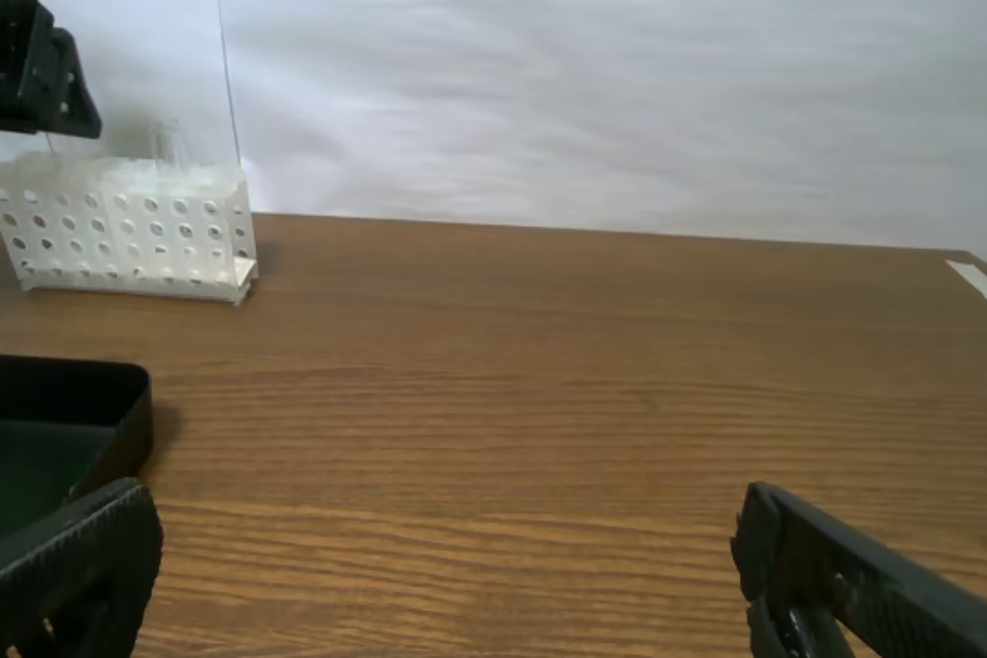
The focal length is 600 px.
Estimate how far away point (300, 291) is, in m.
0.495
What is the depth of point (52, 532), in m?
0.079
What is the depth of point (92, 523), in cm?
8.4
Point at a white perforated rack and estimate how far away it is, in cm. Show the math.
Pixel: (121, 225)
Edges: (115, 291), (123, 160)
Size in pixels = √((123 - 115)² + (291 - 160)²) = 131 px
True size ≈ 10.2 cm
Depth = focal length × true size / size in pixels = 600 × 10.2 / 131 = 46.7 cm
